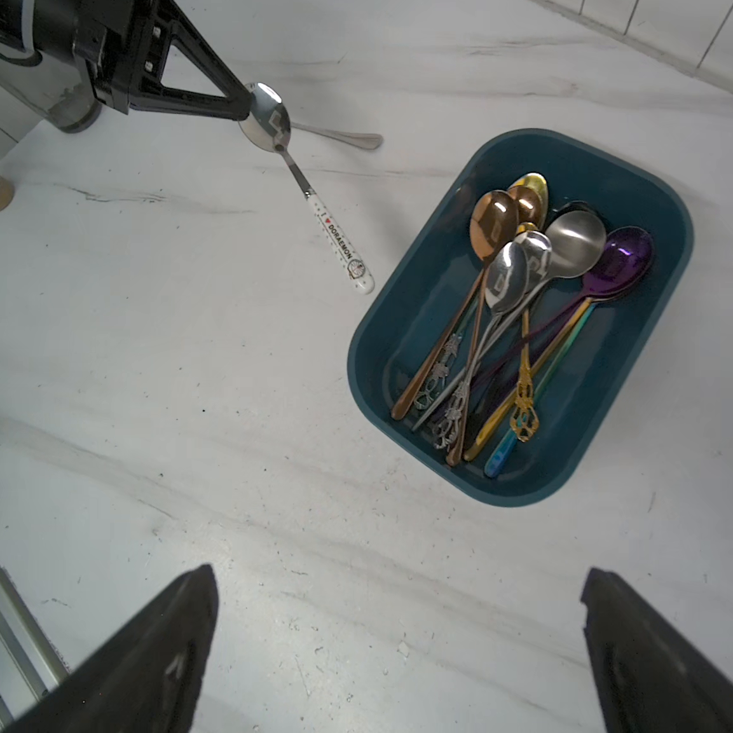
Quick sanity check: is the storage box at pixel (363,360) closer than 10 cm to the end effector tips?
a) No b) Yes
a
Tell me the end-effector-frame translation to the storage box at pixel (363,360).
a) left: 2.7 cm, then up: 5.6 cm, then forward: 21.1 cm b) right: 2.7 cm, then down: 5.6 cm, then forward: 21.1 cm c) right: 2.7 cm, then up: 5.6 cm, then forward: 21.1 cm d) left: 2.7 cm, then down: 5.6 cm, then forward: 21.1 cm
d
